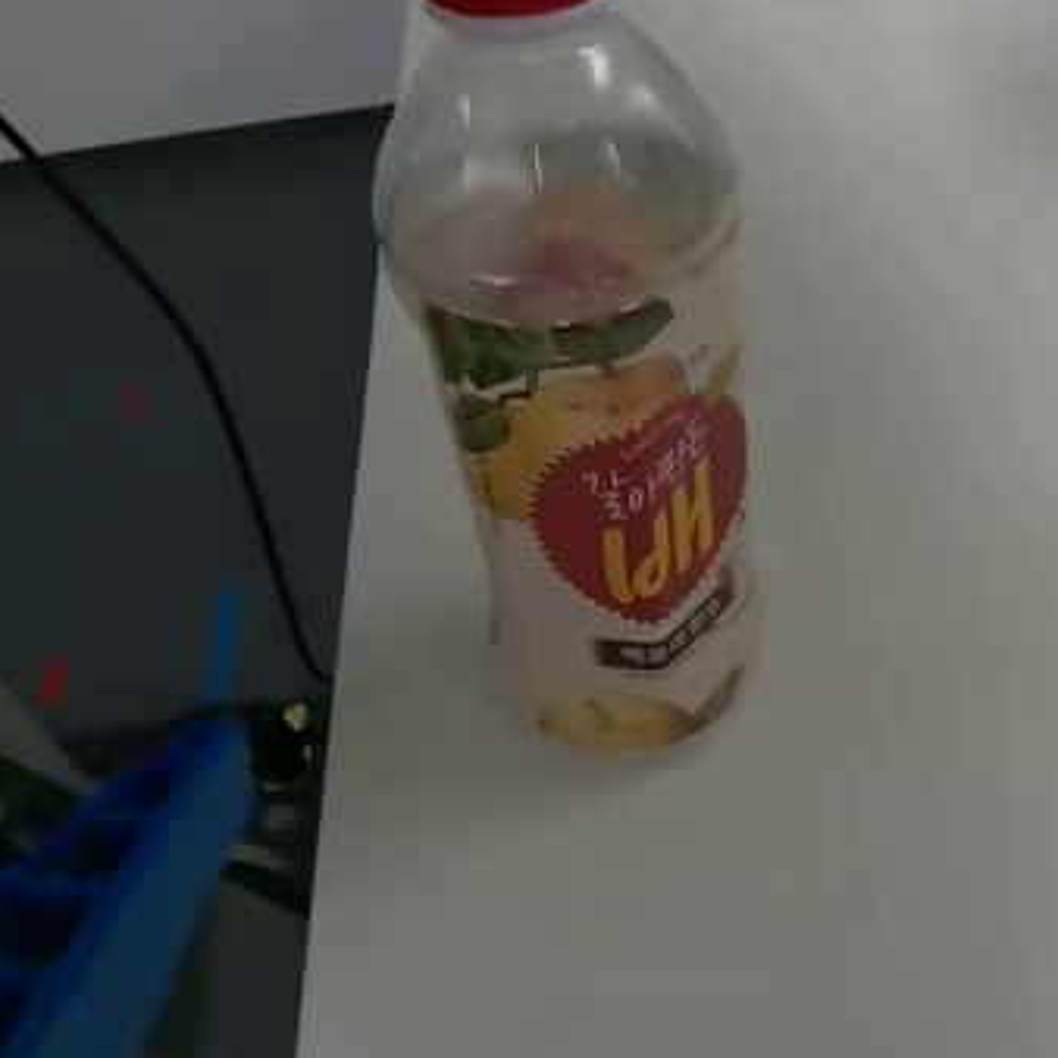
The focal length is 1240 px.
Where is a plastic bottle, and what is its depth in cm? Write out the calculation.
Pixel: (580, 374)
Edges: (395, 288), (736, 274)
Size in pixels = √((736 - 395)² + (288 - 274)²) = 341 px
True size ≈ 6.2 cm
Depth = focal length · true size / size in pixels = 1240 · 6.2 / 341 = 22.5 cm
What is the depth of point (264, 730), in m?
0.901
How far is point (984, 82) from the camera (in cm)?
54.8
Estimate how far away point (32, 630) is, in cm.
129.3
